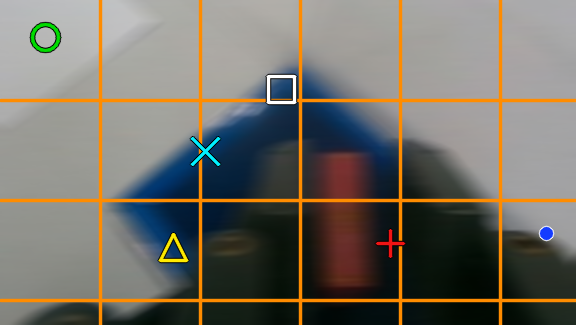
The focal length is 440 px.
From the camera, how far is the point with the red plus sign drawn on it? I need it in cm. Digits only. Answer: 13.9
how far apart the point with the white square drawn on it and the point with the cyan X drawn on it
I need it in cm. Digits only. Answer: 3.7
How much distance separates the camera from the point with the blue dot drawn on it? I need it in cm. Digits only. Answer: 15.1
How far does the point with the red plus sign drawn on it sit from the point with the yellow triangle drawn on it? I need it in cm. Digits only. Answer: 7.0
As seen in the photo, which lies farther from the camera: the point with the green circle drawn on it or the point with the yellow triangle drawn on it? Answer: point with the green circle drawn on it
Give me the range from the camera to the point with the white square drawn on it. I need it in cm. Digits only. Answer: 16.4
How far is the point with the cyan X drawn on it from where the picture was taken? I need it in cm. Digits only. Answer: 15.5
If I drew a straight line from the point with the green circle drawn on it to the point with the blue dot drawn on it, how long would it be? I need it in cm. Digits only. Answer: 22.7
